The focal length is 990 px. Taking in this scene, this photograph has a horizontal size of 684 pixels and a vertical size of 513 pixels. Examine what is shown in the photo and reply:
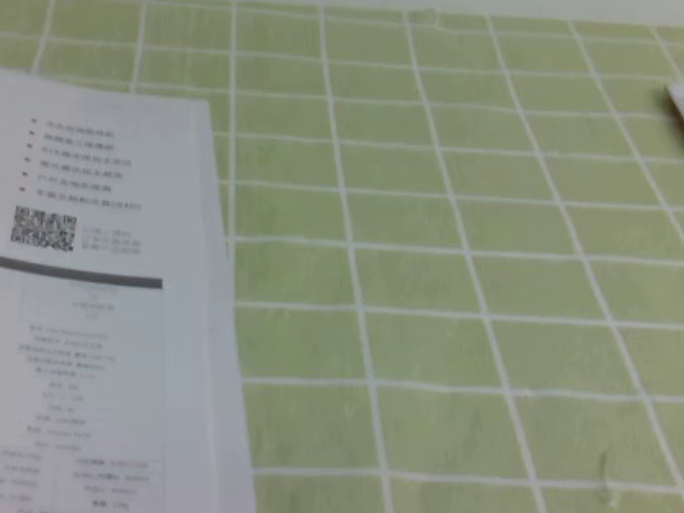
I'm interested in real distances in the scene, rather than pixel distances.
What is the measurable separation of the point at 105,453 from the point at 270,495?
53 mm

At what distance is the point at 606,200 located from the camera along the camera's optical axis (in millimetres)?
455

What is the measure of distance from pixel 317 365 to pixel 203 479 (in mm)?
66

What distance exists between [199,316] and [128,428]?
6.0cm

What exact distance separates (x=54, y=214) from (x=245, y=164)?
0.089 meters

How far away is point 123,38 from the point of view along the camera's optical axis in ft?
1.623

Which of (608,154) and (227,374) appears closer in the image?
(227,374)

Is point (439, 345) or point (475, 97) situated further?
point (475, 97)

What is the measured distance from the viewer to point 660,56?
56.8cm

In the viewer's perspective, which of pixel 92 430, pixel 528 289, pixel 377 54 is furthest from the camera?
pixel 377 54

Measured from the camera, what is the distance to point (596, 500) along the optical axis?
32.4 cm

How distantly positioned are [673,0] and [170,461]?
16.73 inches

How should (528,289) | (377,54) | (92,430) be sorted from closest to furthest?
(92,430) → (528,289) → (377,54)

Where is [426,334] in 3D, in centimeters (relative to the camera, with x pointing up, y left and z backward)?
(-2.9, -3.2, -36.9)

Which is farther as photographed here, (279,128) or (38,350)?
(279,128)

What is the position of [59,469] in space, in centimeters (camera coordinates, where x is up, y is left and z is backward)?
(-6.4, 8.5, -29.0)

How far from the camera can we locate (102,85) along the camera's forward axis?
18.13 inches

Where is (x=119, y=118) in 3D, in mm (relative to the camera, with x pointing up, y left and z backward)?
(62, 99, -443)

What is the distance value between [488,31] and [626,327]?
0.742 feet

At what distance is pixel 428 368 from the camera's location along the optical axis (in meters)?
0.356

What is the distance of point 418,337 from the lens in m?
0.367

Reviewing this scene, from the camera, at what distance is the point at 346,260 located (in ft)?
1.293

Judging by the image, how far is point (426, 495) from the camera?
313mm
